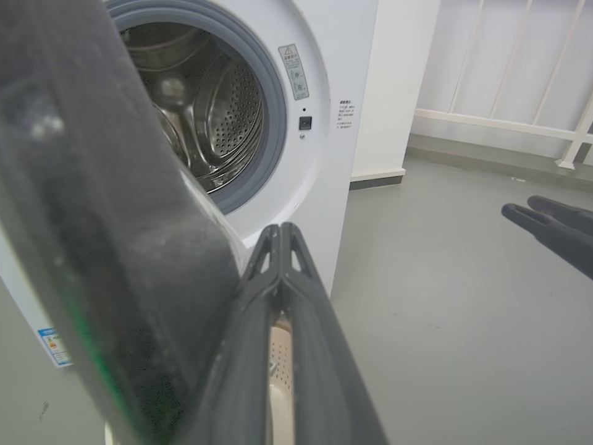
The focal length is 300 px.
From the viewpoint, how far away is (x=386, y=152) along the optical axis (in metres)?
1.336

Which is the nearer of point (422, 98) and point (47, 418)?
point (47, 418)

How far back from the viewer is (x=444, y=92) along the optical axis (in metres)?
1.688

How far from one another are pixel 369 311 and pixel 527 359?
367mm

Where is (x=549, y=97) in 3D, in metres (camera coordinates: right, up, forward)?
(1.248, 0.617, 1.458)

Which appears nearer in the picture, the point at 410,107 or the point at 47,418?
the point at 47,418

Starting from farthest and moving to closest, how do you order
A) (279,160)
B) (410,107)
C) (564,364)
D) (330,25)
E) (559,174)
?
(559,174) > (410,107) > (564,364) > (279,160) > (330,25)

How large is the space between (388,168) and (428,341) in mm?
852

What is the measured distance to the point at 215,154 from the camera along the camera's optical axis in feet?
2.880

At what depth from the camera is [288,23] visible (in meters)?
0.415

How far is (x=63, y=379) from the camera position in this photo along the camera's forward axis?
1.967ft

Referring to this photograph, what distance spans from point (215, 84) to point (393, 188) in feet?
3.077

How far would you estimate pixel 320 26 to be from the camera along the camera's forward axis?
42.1 centimetres

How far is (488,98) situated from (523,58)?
22.9cm

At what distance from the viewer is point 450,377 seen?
0.658 metres

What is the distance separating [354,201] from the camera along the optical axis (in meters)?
1.277

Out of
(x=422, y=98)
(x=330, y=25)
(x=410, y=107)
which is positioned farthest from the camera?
(x=422, y=98)

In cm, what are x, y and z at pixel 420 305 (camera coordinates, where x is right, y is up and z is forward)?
(33.3, -22.3, 83.0)

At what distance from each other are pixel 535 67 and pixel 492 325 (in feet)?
4.522

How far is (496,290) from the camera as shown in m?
0.881

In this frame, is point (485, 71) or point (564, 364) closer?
point (564, 364)

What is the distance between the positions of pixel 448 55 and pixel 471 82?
0.191 m

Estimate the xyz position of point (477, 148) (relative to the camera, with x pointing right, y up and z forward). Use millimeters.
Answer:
(1040, 430, 1743)
